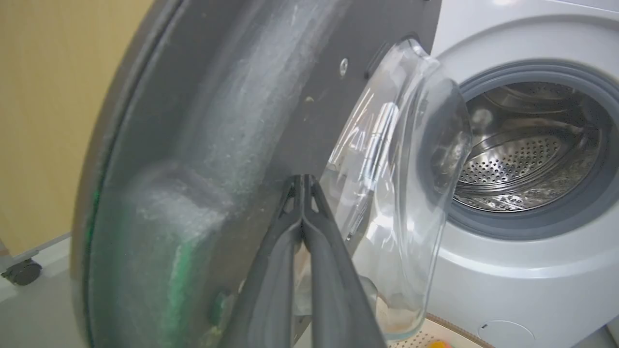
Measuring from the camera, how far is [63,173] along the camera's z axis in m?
0.60

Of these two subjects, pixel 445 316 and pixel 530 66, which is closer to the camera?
pixel 530 66

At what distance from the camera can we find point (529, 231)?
43.7 centimetres

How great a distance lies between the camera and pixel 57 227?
2.063 ft

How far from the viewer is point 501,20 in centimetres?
34.9

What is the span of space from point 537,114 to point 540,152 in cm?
10.1

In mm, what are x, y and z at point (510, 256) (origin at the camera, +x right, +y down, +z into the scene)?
(424, 185, 470)

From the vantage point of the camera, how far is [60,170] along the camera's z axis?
59.2 centimetres

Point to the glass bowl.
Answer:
(401, 193)

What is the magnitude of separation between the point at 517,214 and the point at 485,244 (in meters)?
0.09

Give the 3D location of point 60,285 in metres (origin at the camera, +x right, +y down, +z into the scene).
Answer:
(-0.651, 0.314, 0.590)

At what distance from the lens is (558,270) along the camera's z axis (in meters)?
0.43

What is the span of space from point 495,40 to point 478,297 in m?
0.53

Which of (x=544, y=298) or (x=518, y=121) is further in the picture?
(x=518, y=121)

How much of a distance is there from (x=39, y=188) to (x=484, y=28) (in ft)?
3.37

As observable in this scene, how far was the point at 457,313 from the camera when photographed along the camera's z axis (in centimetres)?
56.7

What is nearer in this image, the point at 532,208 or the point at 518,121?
the point at 532,208

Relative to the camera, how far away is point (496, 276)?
0.48 m
